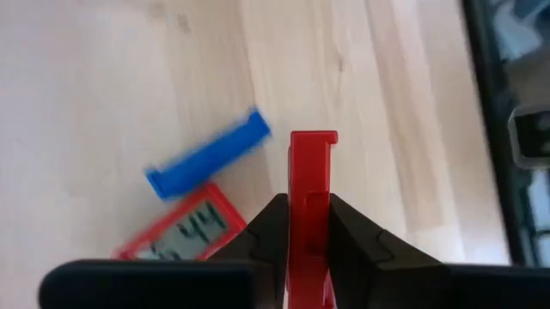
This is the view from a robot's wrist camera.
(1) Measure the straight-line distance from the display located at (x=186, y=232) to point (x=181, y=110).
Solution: About 6.9 centimeters, straight-line.
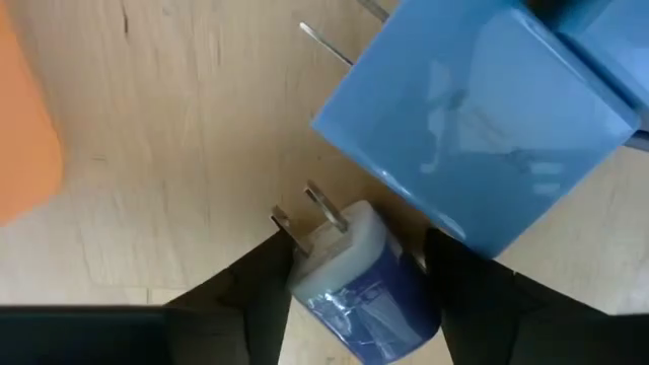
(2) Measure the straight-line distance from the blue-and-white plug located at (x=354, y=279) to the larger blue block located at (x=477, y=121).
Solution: About 4.5 centimeters, straight-line.
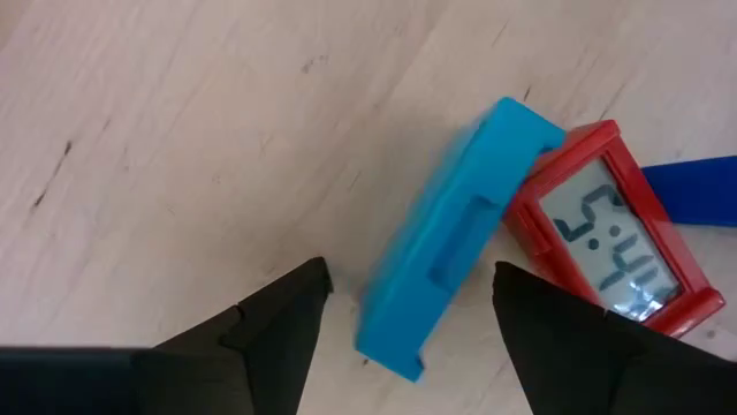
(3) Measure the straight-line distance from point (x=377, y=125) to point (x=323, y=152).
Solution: About 1.7 centimeters, straight-line.
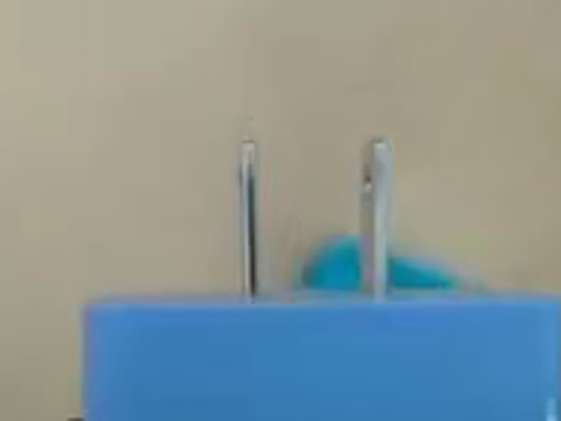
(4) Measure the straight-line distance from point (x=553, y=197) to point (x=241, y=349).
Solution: About 15.0 centimeters, straight-line.
